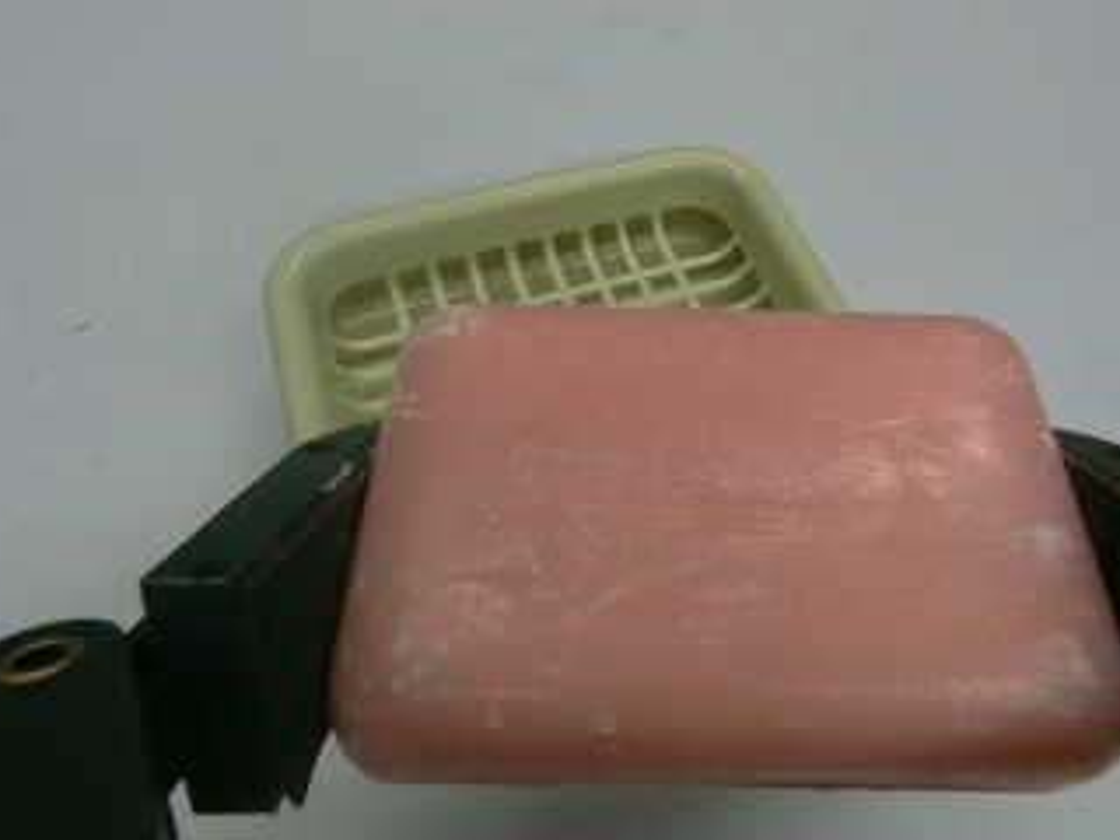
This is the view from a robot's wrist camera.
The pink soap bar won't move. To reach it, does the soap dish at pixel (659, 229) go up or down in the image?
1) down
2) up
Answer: 1)
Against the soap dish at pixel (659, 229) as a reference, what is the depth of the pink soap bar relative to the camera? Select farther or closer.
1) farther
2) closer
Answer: 2)
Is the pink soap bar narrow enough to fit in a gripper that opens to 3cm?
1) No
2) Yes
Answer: 1)
